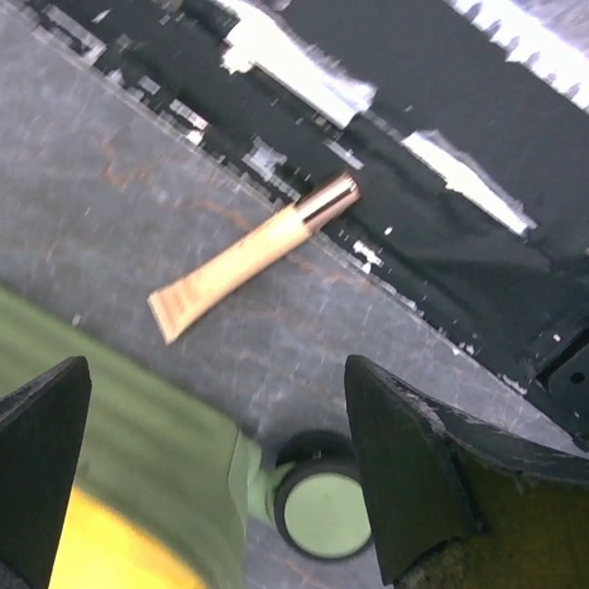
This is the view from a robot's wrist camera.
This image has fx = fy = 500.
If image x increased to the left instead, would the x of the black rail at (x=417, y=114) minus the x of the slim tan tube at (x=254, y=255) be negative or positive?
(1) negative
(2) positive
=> (1) negative
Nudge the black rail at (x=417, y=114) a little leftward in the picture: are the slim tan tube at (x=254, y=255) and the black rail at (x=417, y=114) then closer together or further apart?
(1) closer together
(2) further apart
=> (1) closer together
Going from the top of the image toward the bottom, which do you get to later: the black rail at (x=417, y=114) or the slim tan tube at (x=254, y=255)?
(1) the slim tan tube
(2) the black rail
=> (1) the slim tan tube
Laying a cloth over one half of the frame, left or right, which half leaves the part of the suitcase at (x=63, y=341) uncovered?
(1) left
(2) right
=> (2) right
